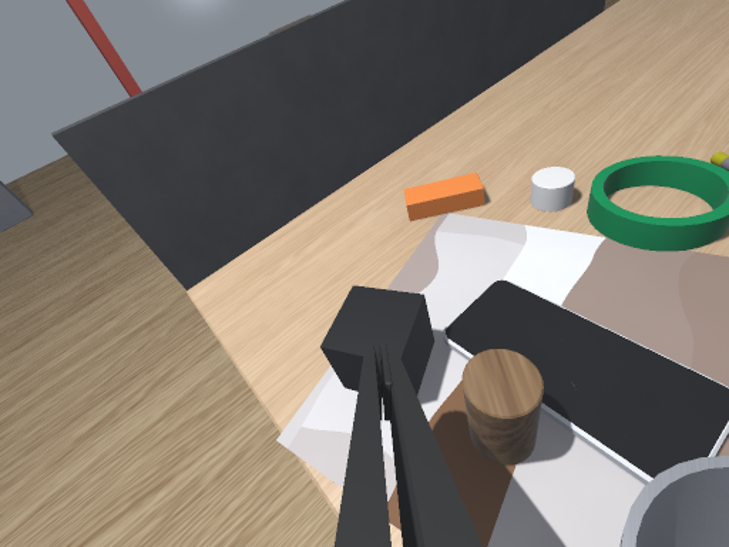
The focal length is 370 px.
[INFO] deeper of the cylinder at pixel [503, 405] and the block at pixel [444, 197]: the block
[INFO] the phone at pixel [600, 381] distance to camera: 8.2 inches
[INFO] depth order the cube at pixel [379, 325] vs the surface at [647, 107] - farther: the surface at [647, 107]
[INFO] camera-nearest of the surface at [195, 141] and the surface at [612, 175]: the surface at [612, 175]
